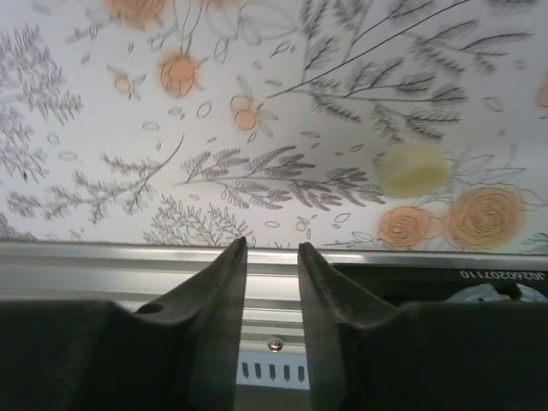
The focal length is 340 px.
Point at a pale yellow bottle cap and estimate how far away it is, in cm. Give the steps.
Location: (413, 170)
Edge pixels: (380, 181), (445, 159)
Span in pixels = √((445 - 380)² + (181 - 159)²) = 69 px
True span ≈ 3.3 cm
Depth = focal length · true span / span in pixels = 340 · 3.3 / 69 = 16.3 cm
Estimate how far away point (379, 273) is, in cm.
19.5
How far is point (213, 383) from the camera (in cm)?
7.0
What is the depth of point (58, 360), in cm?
3.1
